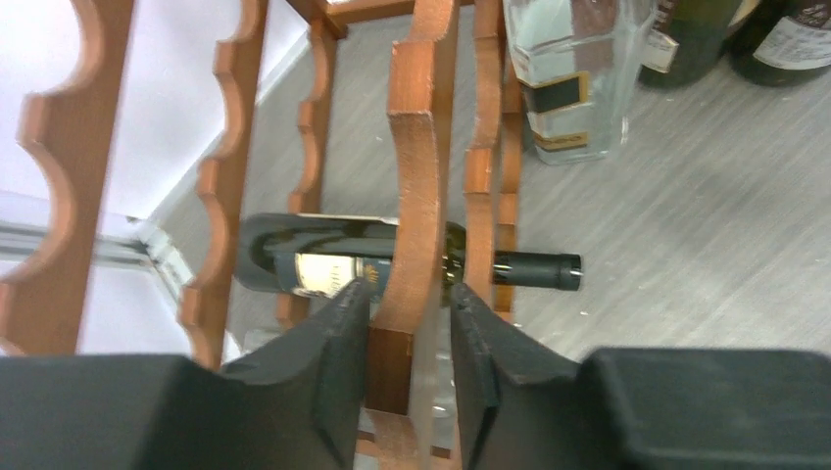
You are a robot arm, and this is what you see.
- Is the gripper's right side, from the camera's view, the side facing the dark bottle located at column 780, row 48?
- yes
- To close the gap between the dark bottle located at column 780, row 48 and the wine bottle located at column 304, row 254 by moving only the wine bottle located at column 304, row 254, which way should the arm slide it in the image, left or right?
- right
